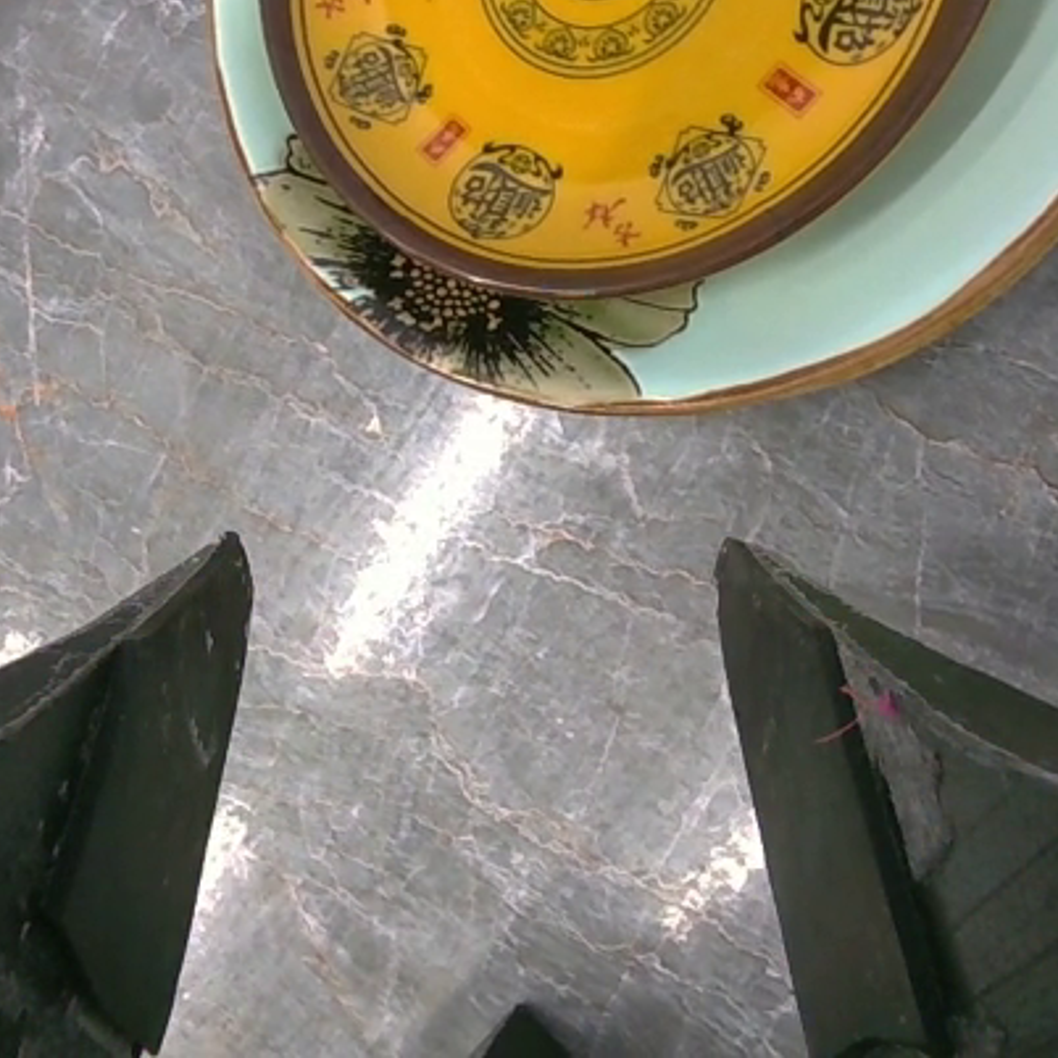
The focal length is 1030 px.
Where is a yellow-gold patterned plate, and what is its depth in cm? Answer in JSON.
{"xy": [590, 43], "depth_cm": 21.0}
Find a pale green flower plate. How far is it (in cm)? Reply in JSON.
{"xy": [1035, 117], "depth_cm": 17.2}
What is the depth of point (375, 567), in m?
0.265
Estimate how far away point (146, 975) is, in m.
0.105
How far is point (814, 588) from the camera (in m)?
0.124
